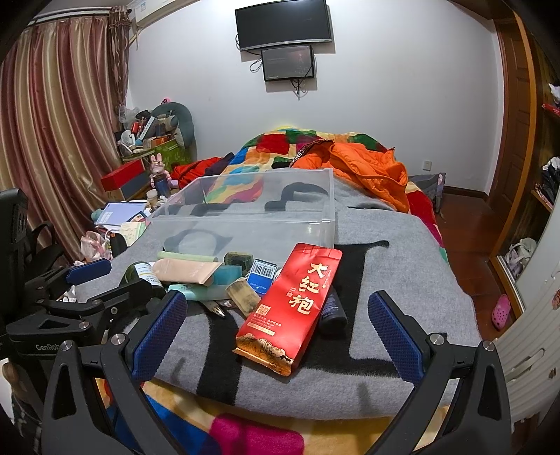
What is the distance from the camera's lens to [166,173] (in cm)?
121.5

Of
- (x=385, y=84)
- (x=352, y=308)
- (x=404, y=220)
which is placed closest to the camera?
(x=352, y=308)

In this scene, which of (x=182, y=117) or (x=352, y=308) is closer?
(x=352, y=308)

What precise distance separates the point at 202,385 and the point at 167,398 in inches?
1.99

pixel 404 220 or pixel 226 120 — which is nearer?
pixel 404 220

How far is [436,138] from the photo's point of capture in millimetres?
1408

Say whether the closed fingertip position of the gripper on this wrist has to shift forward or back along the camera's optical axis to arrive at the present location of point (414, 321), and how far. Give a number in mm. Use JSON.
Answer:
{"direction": "back", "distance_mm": 57}

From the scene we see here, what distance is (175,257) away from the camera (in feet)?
0.957

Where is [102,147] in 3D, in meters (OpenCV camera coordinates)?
(-1.552, -0.765, 1.363)

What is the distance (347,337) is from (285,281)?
0.084m

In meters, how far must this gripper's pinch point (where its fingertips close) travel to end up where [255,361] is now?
0.089

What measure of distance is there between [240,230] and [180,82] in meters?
2.089

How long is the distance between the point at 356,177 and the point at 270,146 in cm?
52.0

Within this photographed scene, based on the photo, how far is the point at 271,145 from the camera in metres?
0.933

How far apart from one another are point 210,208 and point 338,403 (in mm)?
400

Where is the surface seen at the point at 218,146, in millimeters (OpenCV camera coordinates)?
(-551, -828, 1913)

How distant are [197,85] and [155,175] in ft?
3.466

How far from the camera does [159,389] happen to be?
0.151 metres

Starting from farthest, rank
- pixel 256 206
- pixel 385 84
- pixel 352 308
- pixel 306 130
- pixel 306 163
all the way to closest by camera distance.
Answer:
pixel 385 84 > pixel 306 130 > pixel 306 163 > pixel 256 206 > pixel 352 308

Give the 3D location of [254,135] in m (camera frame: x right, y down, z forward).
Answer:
(-0.192, -0.872, 1.802)

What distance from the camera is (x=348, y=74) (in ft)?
4.281

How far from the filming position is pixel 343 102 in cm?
146.7

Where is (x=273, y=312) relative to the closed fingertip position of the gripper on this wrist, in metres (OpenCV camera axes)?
(-0.003, 0.033, 0.051)

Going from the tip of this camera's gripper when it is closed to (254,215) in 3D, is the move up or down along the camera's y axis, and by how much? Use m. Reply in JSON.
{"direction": "up", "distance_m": 0.068}

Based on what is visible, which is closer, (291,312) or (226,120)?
(291,312)

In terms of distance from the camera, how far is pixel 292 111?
5.286 feet

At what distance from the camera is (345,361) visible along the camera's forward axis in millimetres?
159
